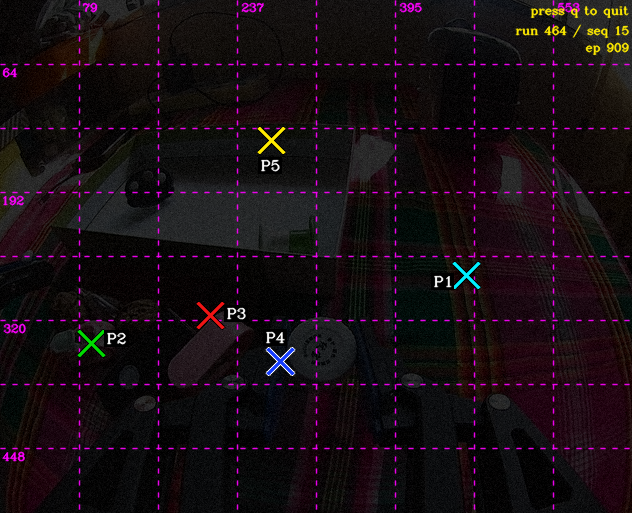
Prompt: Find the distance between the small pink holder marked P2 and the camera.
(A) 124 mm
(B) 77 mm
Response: (A)

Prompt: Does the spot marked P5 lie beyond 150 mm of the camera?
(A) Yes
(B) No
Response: (A)

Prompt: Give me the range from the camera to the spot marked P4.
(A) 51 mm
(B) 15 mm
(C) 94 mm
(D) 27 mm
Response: (C)

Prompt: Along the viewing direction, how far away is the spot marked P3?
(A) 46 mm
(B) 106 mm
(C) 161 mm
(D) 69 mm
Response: (C)

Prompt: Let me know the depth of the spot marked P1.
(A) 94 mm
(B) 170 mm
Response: (B)

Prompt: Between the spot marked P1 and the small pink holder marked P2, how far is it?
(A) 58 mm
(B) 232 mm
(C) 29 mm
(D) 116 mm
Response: (B)

